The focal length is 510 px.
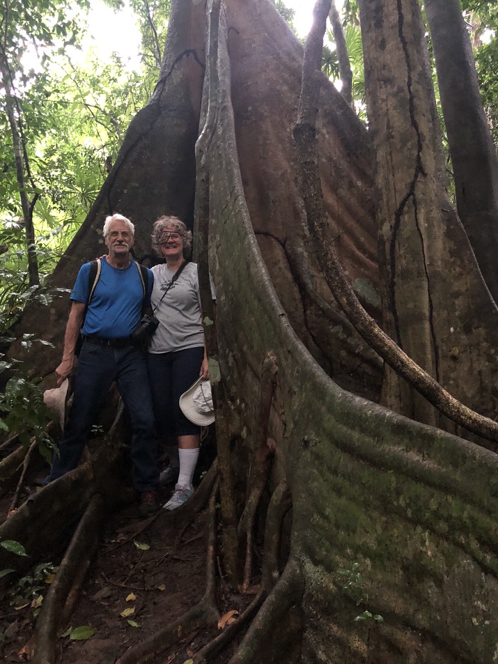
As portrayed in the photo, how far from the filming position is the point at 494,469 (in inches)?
54.6

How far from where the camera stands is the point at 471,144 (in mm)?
3776

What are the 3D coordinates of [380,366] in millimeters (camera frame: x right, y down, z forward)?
(798, 207, 3101)

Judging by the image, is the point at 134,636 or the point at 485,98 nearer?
the point at 134,636

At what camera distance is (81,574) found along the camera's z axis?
2765 mm

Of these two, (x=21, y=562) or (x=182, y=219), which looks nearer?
(x=21, y=562)

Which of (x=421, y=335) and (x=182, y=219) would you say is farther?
(x=182, y=219)

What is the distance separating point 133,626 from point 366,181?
141 inches

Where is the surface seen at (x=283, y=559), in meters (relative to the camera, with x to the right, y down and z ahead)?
(0.15, 0.99, 2.22)

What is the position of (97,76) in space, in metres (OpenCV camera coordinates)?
(-2.95, -4.95, 10.04)

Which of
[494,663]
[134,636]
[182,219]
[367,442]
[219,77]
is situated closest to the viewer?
[494,663]

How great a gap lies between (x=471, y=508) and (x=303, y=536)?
28.0 inches

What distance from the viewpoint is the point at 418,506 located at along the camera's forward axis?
1.56 metres

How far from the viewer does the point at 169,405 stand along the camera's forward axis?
3628 mm

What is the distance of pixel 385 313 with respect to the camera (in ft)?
8.84

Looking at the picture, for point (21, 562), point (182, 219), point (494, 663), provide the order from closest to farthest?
point (494, 663) → point (21, 562) → point (182, 219)

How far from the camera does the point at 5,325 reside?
138 inches

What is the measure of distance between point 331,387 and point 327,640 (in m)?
0.88

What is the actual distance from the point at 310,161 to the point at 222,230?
2.61 ft

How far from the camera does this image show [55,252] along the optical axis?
483cm

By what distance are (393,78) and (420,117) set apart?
266 millimetres

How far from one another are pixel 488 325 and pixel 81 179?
6119 millimetres

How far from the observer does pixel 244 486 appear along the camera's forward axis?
285cm
